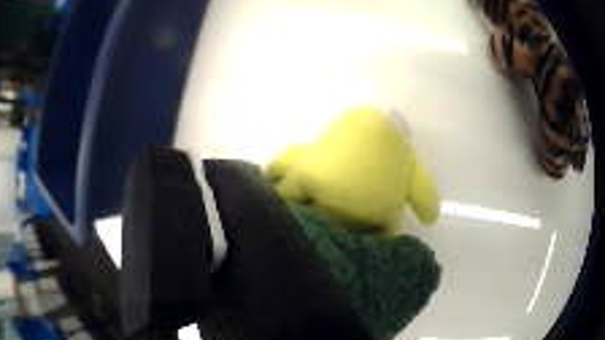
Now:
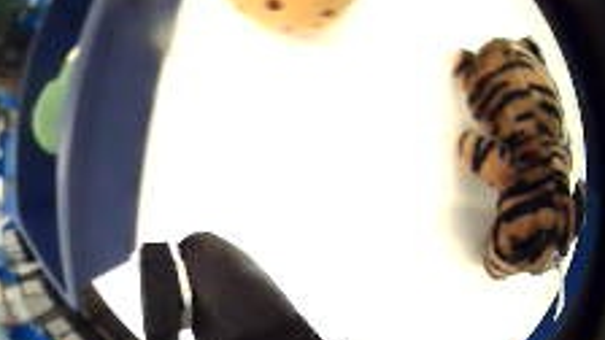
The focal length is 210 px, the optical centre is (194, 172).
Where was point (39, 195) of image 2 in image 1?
[63, 154]
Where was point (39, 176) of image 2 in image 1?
[62, 136]
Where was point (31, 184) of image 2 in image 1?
[53, 146]
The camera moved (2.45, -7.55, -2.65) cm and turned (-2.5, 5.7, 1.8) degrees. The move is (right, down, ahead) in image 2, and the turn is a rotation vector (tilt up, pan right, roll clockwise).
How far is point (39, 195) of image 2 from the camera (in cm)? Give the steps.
In image 1: (63, 154)
Lens distortion: too large to triangulate
Depth ~ 30.6 cm
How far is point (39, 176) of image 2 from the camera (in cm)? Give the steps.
In image 1: (62, 136)
Lens distortion: too large to triangulate
Depth ~ 30.0 cm
